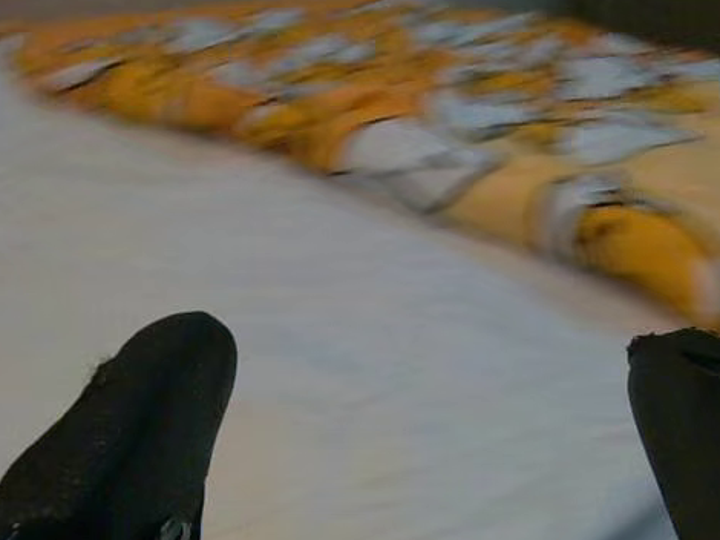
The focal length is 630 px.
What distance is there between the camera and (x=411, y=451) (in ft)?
1.040

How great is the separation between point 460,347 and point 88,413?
0.330 metres

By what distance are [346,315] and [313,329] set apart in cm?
2.6

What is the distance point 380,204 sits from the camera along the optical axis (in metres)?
0.540

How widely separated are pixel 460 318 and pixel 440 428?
9.7 cm

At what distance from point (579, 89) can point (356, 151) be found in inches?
15.68

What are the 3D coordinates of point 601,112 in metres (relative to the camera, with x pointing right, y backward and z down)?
(0.279, -0.729, -0.181)

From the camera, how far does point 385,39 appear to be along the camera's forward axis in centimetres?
100.1

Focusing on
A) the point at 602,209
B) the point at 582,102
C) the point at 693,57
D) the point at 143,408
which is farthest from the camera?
the point at 693,57

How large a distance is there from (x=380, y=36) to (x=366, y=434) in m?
0.831

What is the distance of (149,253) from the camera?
1.597ft

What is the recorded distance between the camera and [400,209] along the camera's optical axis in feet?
1.732

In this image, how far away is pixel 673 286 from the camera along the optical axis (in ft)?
1.254

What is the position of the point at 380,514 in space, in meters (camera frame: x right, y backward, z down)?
(0.010, -0.286, 0.114)

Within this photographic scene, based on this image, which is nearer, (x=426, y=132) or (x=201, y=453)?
(x=201, y=453)

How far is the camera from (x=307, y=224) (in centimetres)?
51.9

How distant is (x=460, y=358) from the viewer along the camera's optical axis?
0.376 meters

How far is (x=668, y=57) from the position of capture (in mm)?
916

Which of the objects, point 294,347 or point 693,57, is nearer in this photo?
point 294,347

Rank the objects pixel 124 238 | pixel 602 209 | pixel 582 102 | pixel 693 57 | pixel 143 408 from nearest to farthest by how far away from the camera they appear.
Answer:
pixel 143 408, pixel 602 209, pixel 124 238, pixel 582 102, pixel 693 57

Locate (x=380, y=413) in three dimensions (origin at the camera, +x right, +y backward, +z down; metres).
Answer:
(0.011, -0.341, 0.079)

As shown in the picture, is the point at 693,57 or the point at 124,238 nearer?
the point at 124,238

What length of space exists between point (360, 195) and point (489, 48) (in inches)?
20.59
